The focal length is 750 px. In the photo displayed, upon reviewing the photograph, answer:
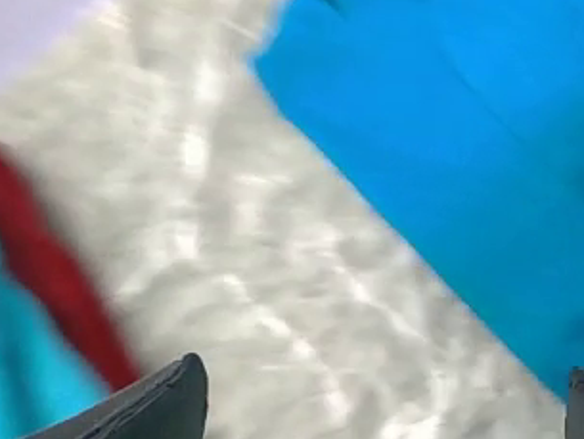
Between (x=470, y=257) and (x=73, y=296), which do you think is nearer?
(x=470, y=257)

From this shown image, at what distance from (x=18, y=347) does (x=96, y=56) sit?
0.176 metres

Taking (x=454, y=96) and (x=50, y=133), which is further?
(x=50, y=133)

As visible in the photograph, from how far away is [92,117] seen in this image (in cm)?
39.5

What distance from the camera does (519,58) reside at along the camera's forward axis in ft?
0.956

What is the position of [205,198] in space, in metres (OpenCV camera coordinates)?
(-0.037, -0.009, 0.346)

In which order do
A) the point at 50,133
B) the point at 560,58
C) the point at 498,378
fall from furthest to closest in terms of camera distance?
the point at 50,133 > the point at 560,58 > the point at 498,378

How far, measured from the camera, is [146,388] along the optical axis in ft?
0.424

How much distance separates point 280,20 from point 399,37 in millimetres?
58

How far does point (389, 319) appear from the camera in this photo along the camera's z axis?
28.5 cm

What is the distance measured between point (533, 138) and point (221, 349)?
151mm

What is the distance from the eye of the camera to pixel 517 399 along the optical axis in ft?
0.824

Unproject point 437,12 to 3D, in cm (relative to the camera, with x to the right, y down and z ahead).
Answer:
(6.2, -8.6, 31.8)

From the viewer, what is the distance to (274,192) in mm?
330

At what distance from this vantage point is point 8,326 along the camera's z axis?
0.974ft

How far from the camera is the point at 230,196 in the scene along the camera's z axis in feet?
1.114

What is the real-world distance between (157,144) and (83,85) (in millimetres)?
65

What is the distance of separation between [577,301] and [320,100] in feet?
0.465

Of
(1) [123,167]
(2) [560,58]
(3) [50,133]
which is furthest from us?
(3) [50,133]

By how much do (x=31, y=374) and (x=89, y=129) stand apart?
0.148 m

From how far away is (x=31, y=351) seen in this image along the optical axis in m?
0.291

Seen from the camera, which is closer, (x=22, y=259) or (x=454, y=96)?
(x=454, y=96)

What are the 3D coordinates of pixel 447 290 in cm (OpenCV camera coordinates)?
(5.9, 2.7, 27.8)
